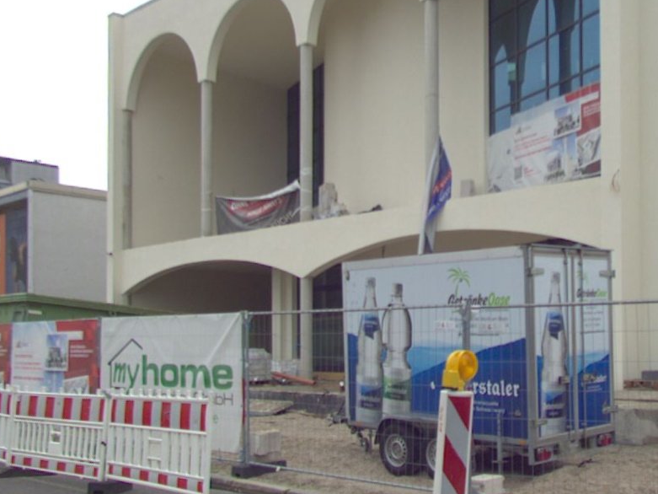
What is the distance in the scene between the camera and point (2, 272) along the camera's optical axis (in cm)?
3370

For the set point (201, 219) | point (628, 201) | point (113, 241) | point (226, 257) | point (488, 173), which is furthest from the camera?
point (201, 219)

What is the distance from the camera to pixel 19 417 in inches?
421

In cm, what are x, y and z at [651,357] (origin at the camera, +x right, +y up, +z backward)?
(576, -189, -1443)

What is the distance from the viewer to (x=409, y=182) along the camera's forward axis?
20.7 m

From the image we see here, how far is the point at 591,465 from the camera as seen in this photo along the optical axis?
31.3ft

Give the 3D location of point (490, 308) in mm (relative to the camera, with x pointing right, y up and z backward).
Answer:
(1534, -554, -7821)

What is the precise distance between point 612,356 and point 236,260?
1439 centimetres

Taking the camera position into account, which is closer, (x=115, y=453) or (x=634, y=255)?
(x=115, y=453)

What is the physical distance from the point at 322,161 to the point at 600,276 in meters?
16.8

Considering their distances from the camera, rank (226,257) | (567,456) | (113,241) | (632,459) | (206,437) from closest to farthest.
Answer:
(206,437) → (567,456) → (632,459) → (226,257) → (113,241)

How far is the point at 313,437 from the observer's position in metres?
14.3

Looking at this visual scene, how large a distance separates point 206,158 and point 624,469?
56.9 ft

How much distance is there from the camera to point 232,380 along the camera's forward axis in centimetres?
1059

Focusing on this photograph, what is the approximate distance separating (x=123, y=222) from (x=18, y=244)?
7.36 metres

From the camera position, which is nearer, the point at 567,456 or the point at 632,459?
the point at 567,456

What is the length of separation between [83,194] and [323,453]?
2323 centimetres

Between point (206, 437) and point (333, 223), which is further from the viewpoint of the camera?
point (333, 223)

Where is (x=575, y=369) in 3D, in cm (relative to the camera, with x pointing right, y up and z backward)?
(279, -134, -923)

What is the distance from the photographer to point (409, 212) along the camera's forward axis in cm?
1839

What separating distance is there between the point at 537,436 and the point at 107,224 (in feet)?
68.6

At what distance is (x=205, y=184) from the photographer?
24.2 m

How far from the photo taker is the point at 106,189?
1083 inches
